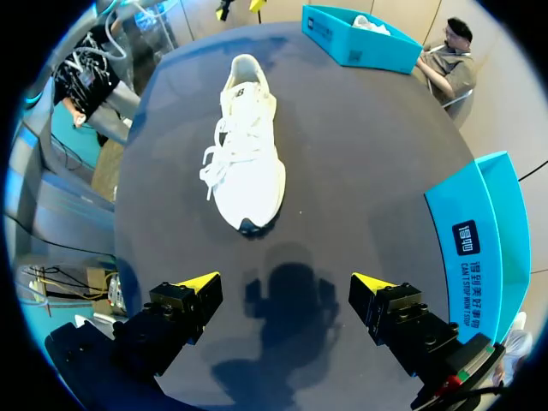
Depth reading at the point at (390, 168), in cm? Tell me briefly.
Somewhere near 28.7 cm.
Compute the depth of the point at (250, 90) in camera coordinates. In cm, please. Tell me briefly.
Depth: 24.4 cm.
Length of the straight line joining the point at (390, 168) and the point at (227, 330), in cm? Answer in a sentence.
The distance is about 39.0 cm.
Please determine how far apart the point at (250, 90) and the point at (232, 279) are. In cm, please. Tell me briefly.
Estimated: 29.9 cm.
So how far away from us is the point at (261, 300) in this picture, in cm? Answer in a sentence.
That's 23.5 cm.
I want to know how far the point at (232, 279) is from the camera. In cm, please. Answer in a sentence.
That's 24.4 cm.
